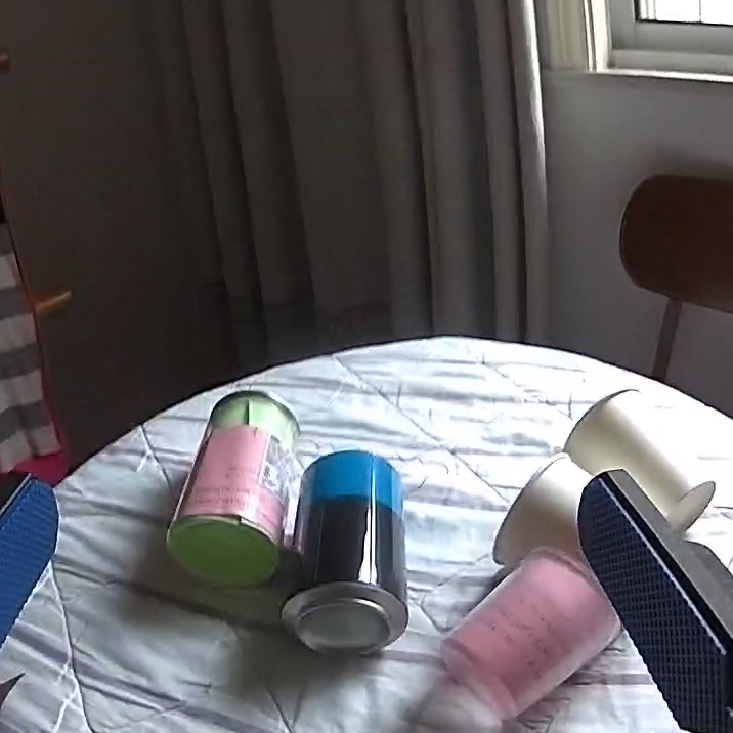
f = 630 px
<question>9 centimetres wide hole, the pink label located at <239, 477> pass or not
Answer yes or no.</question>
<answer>yes</answer>
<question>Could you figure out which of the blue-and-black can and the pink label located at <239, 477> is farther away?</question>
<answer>pink label</answer>
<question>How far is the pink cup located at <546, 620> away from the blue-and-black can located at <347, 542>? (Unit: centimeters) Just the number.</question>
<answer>10.8</answer>
